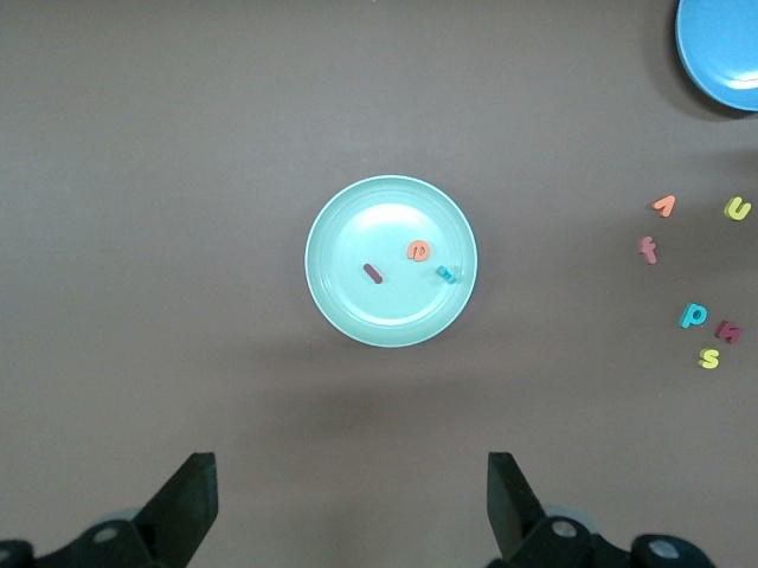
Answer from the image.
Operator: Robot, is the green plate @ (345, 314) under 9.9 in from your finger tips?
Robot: Nope.
